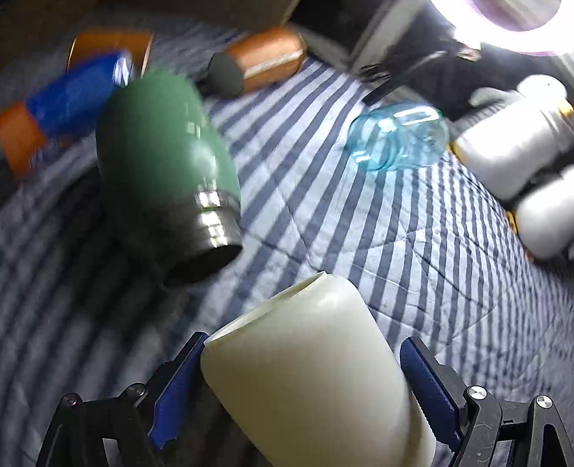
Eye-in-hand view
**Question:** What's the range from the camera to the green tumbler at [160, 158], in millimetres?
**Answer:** 106 mm

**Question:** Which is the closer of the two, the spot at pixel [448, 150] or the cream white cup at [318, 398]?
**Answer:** The cream white cup at [318, 398]

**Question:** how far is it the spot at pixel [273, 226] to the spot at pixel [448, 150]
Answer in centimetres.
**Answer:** 37.0 cm

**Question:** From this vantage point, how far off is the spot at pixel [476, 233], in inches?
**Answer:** 11.3 in

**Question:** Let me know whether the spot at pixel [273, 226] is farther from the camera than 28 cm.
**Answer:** Nope

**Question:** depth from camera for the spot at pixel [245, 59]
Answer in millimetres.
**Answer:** 228 mm

